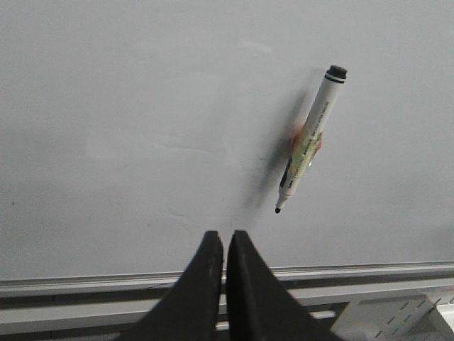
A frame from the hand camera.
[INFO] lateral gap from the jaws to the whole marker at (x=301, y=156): right 2.4 inches
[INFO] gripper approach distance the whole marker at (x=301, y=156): 6.3 inches
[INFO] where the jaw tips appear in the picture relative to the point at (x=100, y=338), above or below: above
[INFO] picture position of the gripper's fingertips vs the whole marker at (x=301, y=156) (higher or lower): lower
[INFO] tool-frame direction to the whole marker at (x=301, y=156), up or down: down
